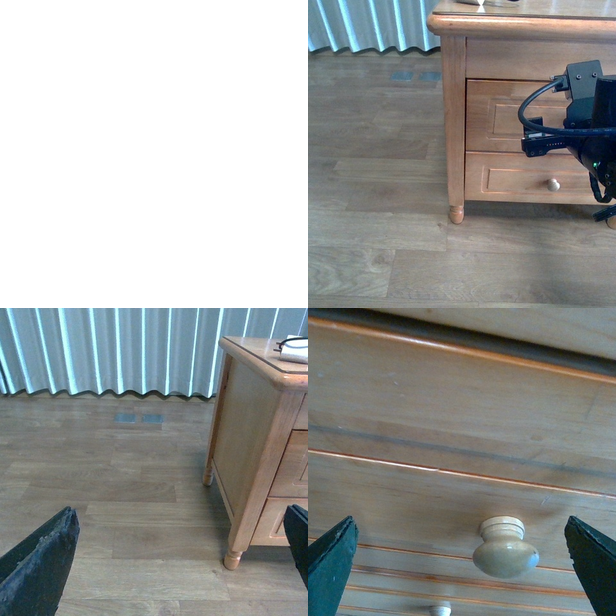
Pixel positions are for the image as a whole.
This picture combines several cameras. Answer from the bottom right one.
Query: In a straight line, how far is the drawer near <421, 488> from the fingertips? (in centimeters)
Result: 2.0 cm
